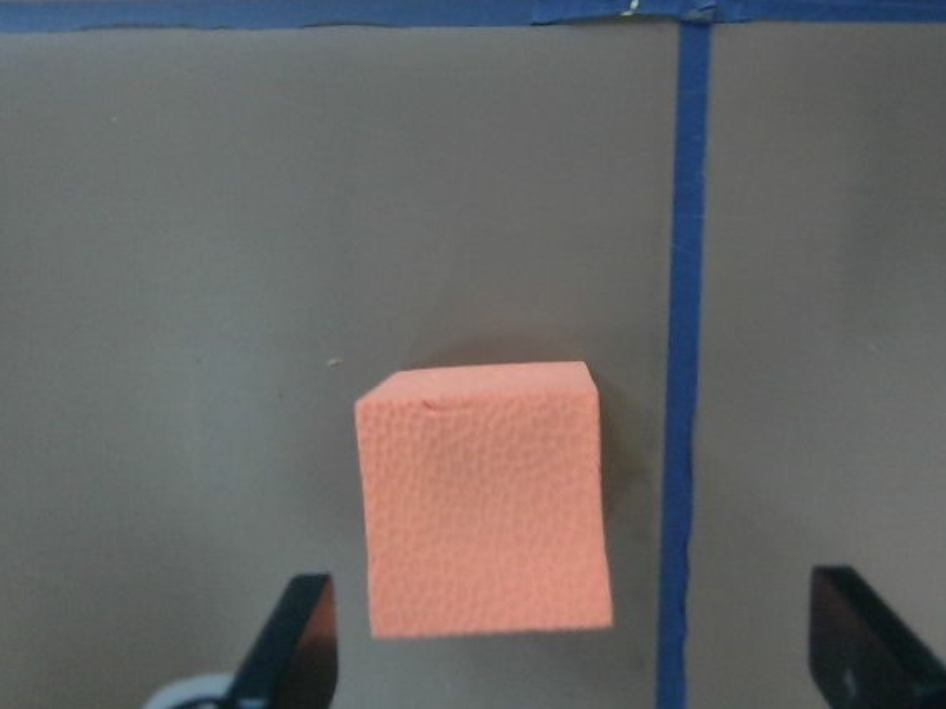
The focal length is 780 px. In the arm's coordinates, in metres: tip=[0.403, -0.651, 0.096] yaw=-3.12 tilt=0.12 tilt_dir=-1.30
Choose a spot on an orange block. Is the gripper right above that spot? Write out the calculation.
Orange block: at (478, 456)
Spot straight below the gripper: (563, 550)
Gap right in the picture ≈ -0.019 m
Gap up in the picture ≈ 0.023 m
Picture right, in the arm's axes = (cos(yaw), sin(yaw)) = (cos(-3.12), sin(-3.12)) = (-1.000, -0.022)
Picture up, in the arm's axes = (-sin(yaw), cos(yaw)) = (0.022, -1.000)
Move = gap right × picture right + gap up × picture up = -0.019 × (-1.000, -0.022) + 0.023 × (0.022, -1.000) = (0.020, -0.023) m
Target = tip + move = (0.403, -0.651) + (0.020, -0.023) = (0.423, -0.674) m
Length of the move = √(0.020² + (-0.023)²) = 0.030 m
Lined up (within 0.02 m)? 0.030 ≥ 0.02, so no
